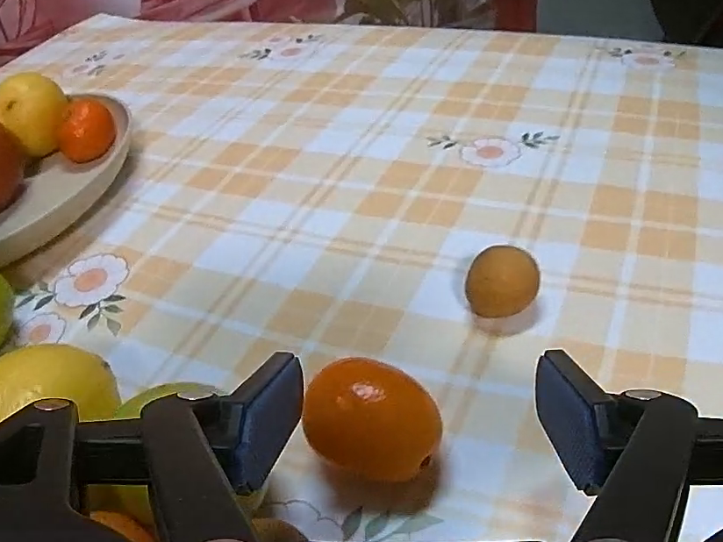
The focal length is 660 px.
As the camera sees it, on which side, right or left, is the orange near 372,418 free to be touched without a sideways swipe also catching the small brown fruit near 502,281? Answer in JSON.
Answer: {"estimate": "left"}
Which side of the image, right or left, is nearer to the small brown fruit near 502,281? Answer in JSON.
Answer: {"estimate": "right"}
